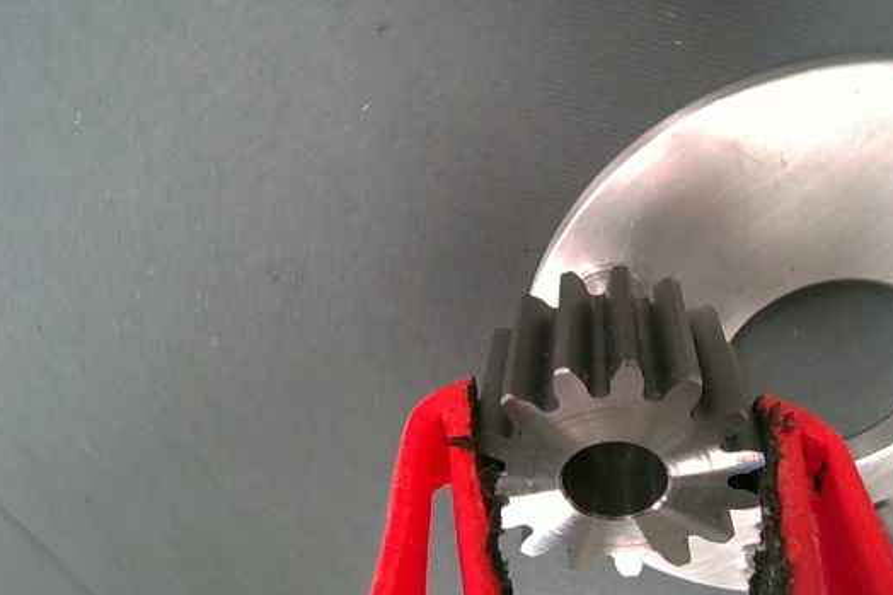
<question>what depth is the round steel plate at pixel [805, 176] at
Tell me briefly.</question>
<answer>About 0.130 metres from the camera.</answer>
<question>The gear at pixel [612, 401]: how wide? Tell me briefly.</question>
<answer>It measures about 0.033 metres.</answer>
<question>Measure how far the round steel plate at pixel [805, 176] and the gear at pixel [612, 401] are from each other. Tell me briefly.</question>
<answer>~0.072 metres</answer>
<question>What's the camera's distance to the gear at pixel [612, 401]? Tell me briefly.</question>
<answer>That's 0.082 metres.</answer>
